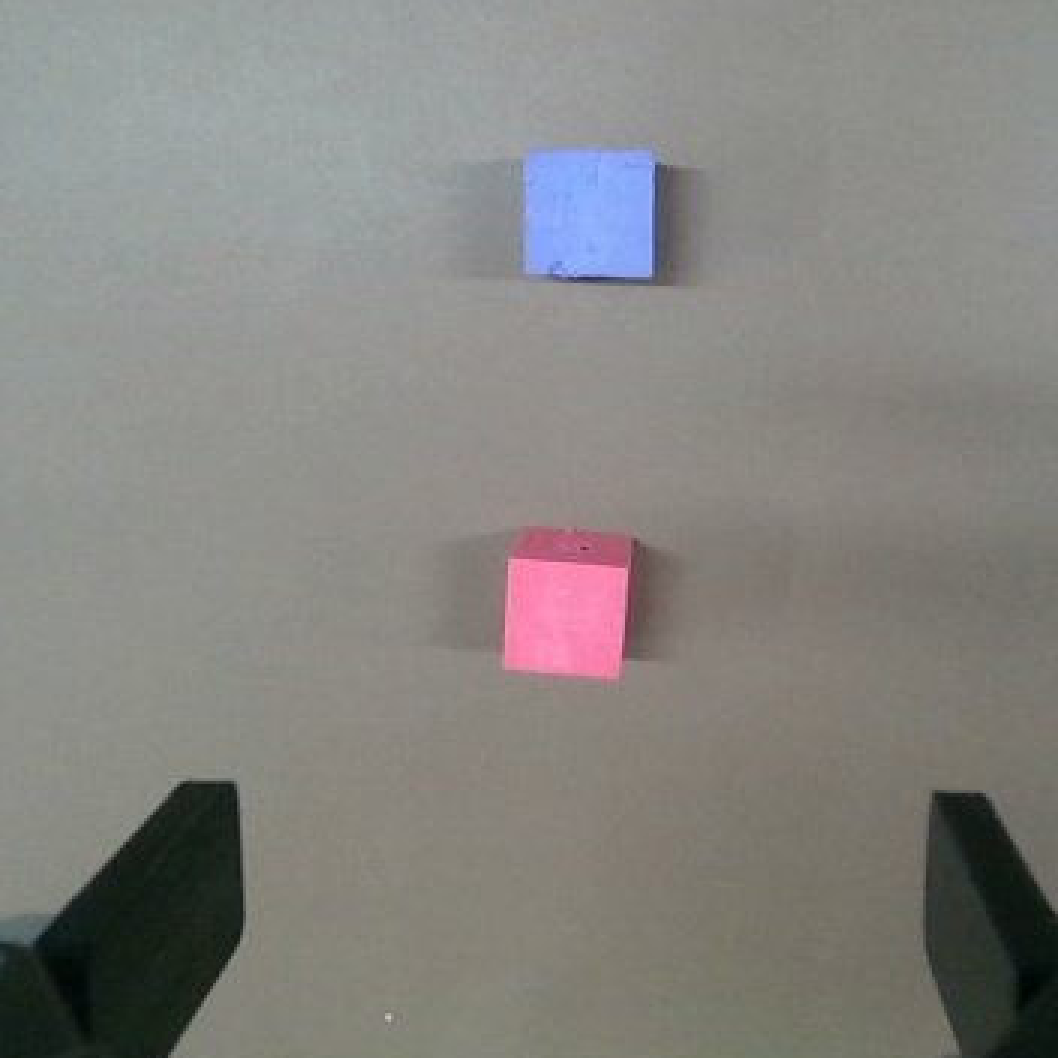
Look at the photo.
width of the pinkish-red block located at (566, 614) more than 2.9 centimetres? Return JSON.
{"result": true}

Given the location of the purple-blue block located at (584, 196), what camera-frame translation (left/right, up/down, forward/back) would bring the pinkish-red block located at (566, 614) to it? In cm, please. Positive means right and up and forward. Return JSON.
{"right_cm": 1.1, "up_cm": 20.2, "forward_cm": -3.2}

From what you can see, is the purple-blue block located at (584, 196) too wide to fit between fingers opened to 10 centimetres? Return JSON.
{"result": false}

